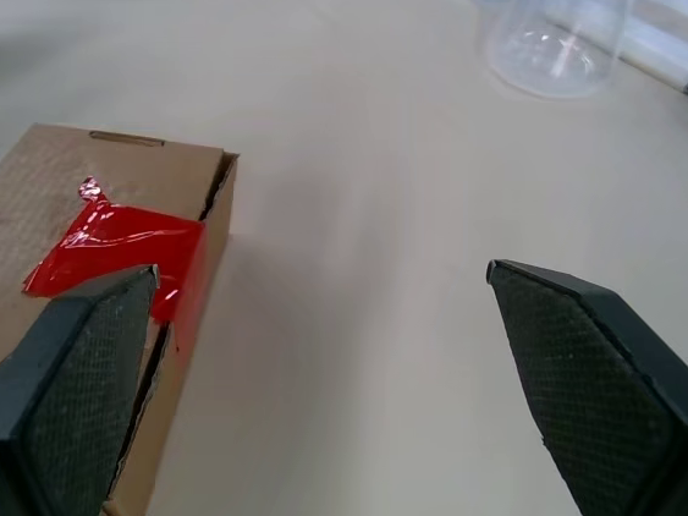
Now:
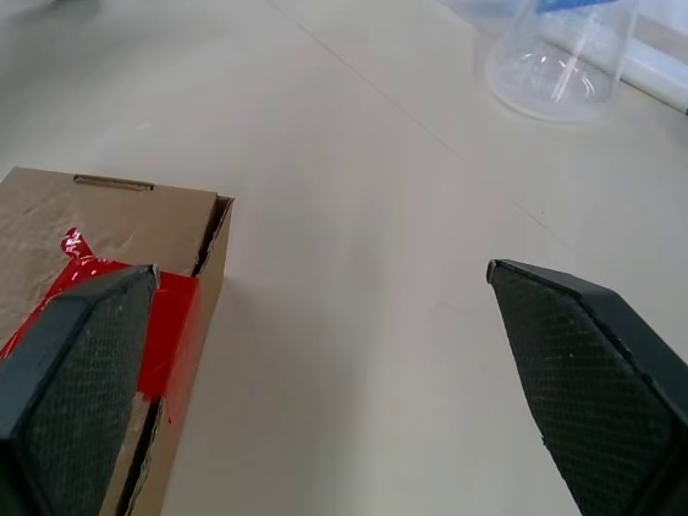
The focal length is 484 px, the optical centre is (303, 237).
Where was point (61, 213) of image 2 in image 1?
[79, 164]
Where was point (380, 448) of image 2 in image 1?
[372, 388]
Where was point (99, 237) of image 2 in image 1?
[114, 185]
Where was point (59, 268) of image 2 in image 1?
[77, 211]
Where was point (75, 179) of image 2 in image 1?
[91, 134]
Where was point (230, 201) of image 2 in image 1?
[235, 156]
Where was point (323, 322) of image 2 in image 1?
[321, 276]
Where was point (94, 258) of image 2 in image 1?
[109, 203]
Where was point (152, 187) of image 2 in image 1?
[162, 143]
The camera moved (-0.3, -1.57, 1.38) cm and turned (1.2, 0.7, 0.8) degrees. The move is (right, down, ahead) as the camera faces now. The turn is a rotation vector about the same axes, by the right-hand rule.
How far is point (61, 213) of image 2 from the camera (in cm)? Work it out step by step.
In image 1: (79, 164)
Lens distortion: small
With the camera's turn undone = (79, 164) rotated by (-1.2, -0.7, -0.8) degrees = (72, 177)
Parallax in y = 177 − 213 = -36 px
Pixels from centre = 177 − 237 = -60 px
Depth = (focal length × move down − pixels from centre × move ahead) / parallax = (484 × (-1.57) − (-60) × 1.38) / (-36) = (-759.88 − (-82.8)) / (-36) = -677.08 / (-36) = 18.8 cm
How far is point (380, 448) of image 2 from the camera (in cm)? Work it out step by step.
In image 1: (372, 388)
Lens distortion: small
With the camera's turn undone = (372, 388) rotated by (-1.2, -0.7, -0.8) degrees = (369, 398)
Parallax in y = 398 − 448 = -50 px
Pixels from centre = 398 − 237 = 161 px
Depth = (focal length × move down − pixels from centre × move ahead) / parallax = (484 × (-1.57) − 161 × 1.38) / (-50) = (-759.88 − 222.18) / (-50) = -982.06 / (-50) = 19.6 cm
